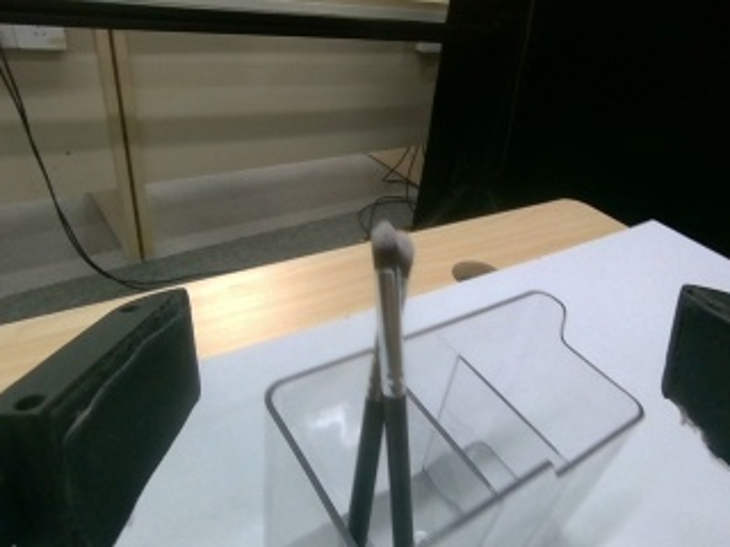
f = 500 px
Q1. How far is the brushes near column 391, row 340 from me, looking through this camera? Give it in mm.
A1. The brushes near column 391, row 340 sits about 154 millimeters away.

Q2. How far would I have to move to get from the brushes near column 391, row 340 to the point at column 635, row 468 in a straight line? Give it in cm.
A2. Estimated: 19.4 centimeters.

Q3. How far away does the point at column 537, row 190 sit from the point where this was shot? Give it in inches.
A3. The depth is 53.5 inches.

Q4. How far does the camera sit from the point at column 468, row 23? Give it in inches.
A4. 46.1 inches.

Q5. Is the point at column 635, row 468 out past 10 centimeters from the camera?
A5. Yes

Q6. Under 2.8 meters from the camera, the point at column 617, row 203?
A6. Yes

